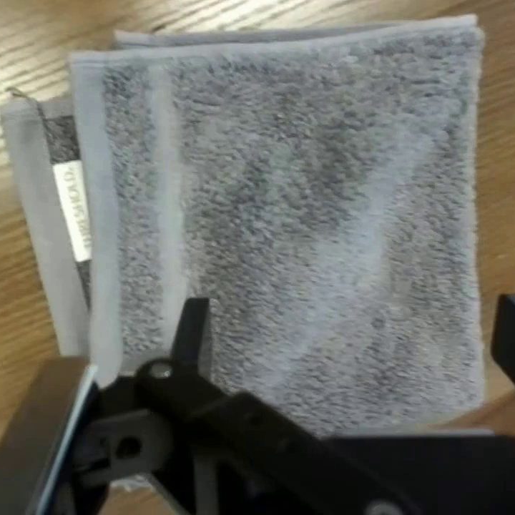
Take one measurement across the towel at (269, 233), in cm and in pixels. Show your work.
Physical size ~ 16.9 cm
Opposite edges: (92, 246), (474, 219)
Size in pixels = sqrt((474 - 92)**2 + (246 - 219)**2) = 383 px
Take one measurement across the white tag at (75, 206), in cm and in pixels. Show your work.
Physical size ~ 4.0 cm
Opposite edges: (66, 162), (86, 260)
Size in pixels = sqrt((86 - 66)**2 + (260 - 162)**2) = 100 px
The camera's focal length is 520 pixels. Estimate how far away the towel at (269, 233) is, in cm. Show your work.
Distance = focal length * physical size / size in pixels = 520 * 16.9 / 383 = 22.9 cm
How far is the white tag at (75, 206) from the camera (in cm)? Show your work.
Distance = focal length * physical size / size in pixels = 520 * 4.0 / 100 = 20.8 cm
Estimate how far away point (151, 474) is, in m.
0.11
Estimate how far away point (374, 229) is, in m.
0.23
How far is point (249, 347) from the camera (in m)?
0.23
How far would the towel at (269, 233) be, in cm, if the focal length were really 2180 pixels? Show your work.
Distance = focal length * physical size / size in pixels = 2180 * 16.9 / 383 = 96.2 cm
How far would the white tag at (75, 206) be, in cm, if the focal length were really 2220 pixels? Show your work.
Distance = focal length * physical size / size in pixels = 2220 * 4.0 / 100 = 88.8 cm
